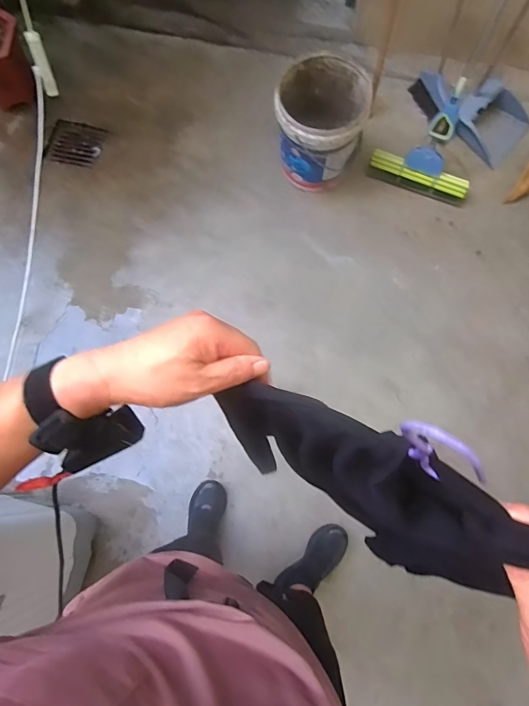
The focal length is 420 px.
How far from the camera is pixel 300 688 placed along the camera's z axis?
332mm

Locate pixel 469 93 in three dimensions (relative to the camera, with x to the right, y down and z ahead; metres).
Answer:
(0.742, -0.939, 1.513)

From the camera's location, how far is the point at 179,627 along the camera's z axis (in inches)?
13.53

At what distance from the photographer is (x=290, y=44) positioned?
160.9 cm

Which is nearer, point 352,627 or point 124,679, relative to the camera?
point 124,679

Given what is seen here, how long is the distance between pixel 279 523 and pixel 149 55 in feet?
5.986

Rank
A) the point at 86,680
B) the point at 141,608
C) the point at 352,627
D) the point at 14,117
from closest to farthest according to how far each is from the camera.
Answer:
1. the point at 86,680
2. the point at 141,608
3. the point at 352,627
4. the point at 14,117

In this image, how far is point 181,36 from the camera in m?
1.726

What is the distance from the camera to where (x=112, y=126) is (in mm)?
1700

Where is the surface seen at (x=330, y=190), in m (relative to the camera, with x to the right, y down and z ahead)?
(0.247, -0.607, 1.576)

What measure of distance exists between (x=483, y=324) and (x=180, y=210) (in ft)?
3.662

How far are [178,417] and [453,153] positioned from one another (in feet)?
4.685

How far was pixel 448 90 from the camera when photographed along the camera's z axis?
147.2 centimetres

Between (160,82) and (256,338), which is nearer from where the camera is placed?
(256,338)

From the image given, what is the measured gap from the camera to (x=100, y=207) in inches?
63.94

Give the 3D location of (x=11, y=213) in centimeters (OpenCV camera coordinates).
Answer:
(-94.7, -52.3, 160.6)

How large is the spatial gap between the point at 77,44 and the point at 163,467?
5.552 feet

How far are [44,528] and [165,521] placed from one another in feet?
1.167

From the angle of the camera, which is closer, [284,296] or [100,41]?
[284,296]

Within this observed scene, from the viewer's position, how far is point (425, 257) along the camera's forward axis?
4.912ft

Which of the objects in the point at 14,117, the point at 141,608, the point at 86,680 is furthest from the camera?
the point at 14,117

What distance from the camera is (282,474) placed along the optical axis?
1.329 meters

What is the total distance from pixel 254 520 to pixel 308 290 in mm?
807
